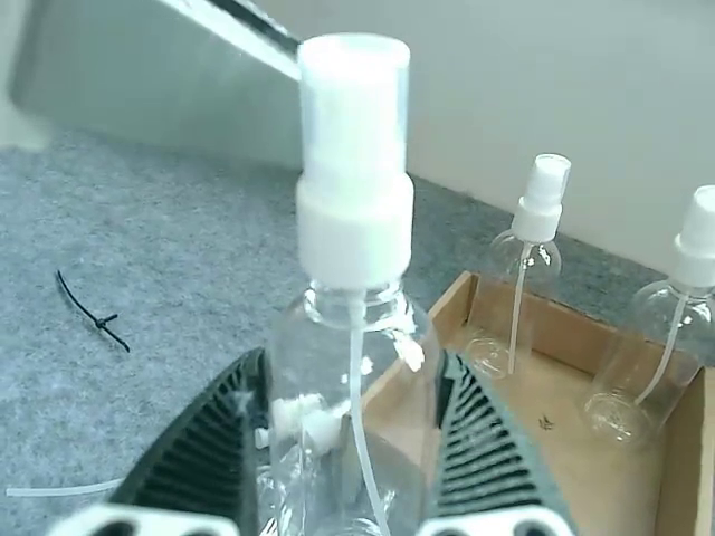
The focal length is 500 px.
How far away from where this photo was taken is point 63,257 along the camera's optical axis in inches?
14.93

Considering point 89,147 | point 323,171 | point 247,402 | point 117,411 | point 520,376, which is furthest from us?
point 89,147

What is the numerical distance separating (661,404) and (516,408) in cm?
7.6

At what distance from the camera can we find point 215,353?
314 millimetres

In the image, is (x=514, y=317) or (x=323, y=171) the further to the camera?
(x=514, y=317)

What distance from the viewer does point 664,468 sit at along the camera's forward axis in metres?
0.273

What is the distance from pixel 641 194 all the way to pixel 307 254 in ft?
1.363

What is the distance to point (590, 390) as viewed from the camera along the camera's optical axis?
31.0 centimetres

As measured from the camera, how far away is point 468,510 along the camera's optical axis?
80mm

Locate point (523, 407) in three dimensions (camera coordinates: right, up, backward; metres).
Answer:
(0.092, -0.083, -0.301)

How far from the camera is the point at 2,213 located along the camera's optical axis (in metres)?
0.419

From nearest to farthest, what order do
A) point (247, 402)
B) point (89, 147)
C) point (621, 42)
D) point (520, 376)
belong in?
1. point (247, 402)
2. point (520, 376)
3. point (621, 42)
4. point (89, 147)

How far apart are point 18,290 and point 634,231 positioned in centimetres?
48.3

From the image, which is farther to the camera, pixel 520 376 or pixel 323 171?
pixel 520 376

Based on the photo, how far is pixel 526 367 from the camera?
1.061 feet

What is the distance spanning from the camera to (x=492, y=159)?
49.5 centimetres

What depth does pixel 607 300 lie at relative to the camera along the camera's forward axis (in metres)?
0.398

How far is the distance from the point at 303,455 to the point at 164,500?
3.8cm

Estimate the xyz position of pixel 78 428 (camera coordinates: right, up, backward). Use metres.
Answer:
(-0.152, -0.083, -0.264)

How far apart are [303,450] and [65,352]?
10.09 inches

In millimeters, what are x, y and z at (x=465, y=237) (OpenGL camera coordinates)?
(87, 29, -457)

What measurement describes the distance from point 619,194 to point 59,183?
1.655 ft

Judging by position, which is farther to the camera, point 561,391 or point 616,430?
point 561,391
